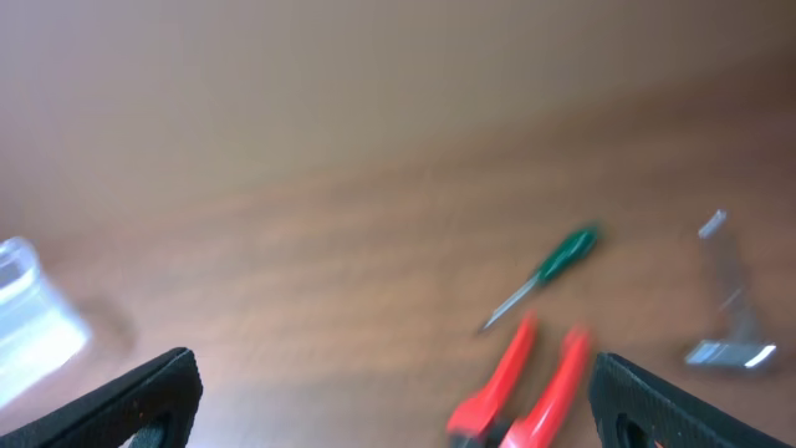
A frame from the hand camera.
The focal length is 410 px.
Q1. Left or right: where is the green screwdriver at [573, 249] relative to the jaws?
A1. right

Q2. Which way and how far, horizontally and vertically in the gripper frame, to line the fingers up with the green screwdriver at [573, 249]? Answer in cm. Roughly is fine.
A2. right by 14, down by 8

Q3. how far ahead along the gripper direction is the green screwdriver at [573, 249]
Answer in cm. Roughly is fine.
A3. 21

